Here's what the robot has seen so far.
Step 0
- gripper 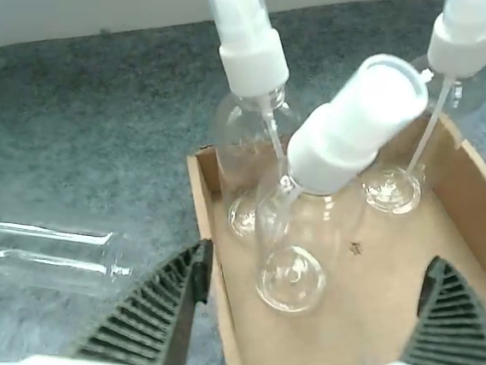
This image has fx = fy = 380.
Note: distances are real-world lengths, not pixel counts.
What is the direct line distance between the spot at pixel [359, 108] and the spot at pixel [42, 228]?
That's roughly 8.4 inches.

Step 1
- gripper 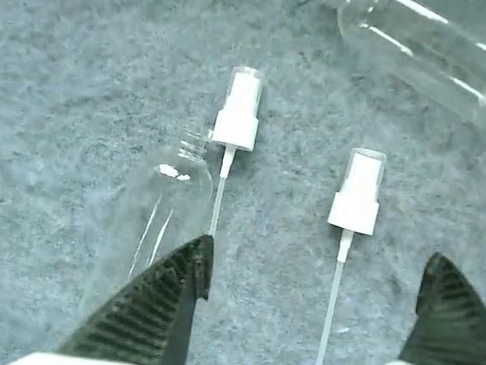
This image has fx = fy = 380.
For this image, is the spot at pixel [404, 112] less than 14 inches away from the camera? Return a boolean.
True

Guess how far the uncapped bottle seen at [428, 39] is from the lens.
Roughly 8.0 inches.

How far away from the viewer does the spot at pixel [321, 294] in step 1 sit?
The spot at pixel [321, 294] in step 1 sits about 8.2 inches away.

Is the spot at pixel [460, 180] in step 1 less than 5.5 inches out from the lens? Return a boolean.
False

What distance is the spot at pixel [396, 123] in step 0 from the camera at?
Close to 3.5 inches.

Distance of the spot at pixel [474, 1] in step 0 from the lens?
5.2 inches from the camera.

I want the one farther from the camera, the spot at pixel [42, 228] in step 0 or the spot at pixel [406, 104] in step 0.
The spot at pixel [42, 228] in step 0 is farther.

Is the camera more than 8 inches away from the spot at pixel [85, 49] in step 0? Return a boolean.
True

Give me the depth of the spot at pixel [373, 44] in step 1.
Around 8.1 inches.

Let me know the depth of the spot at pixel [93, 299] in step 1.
About 8.9 inches from the camera.

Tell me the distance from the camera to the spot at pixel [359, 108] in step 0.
That's 3.5 inches.

